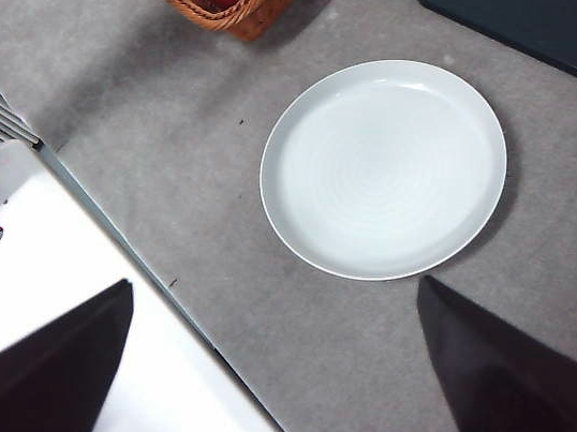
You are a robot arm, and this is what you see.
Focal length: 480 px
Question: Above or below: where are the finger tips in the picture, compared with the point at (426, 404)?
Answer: above

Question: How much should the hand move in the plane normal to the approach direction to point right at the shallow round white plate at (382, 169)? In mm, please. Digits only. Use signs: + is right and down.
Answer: (83, 60)

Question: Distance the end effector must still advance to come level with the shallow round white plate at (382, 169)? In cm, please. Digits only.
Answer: 25.2

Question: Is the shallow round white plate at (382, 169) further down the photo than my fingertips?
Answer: no

